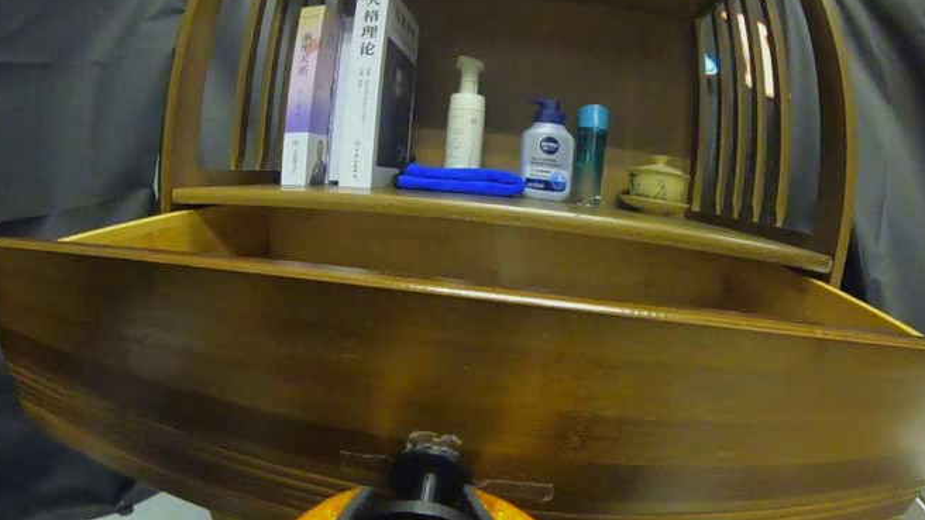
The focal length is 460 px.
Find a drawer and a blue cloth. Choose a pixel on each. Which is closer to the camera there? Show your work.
Drawer: pixel (489, 382), depth ≈ 13.8 cm
Blue cloth: pixel (458, 181), depth ≈ 47.9 cm
Compare the depths: 13.8 < 47.9
Closer: drawer
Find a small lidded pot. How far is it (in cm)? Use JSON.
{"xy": [660, 183], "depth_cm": 49.8}
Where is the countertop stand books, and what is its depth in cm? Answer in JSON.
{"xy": [354, 85], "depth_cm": 42.2}
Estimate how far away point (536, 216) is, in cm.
29.6
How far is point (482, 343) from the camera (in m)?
0.133
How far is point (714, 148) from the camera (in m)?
0.497
